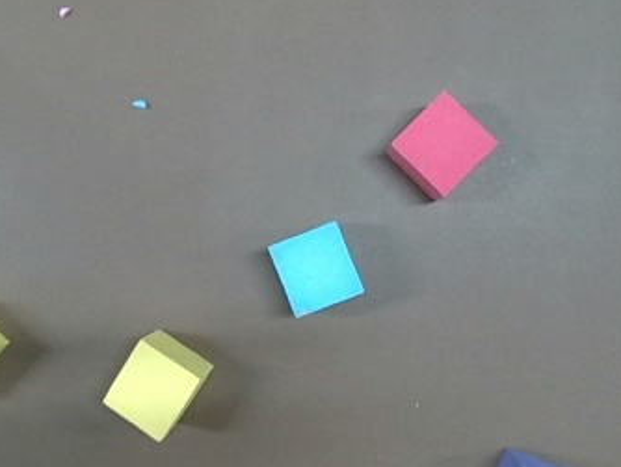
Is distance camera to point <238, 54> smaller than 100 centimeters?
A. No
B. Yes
B
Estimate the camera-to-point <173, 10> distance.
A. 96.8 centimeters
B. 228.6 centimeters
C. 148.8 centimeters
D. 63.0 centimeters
D
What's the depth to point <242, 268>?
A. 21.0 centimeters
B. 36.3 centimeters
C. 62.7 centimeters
C
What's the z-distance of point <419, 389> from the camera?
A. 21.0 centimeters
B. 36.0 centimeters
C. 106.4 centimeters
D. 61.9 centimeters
D
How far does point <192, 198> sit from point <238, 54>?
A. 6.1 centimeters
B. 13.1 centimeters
B
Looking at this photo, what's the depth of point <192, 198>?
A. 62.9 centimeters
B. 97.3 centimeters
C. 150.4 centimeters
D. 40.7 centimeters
A
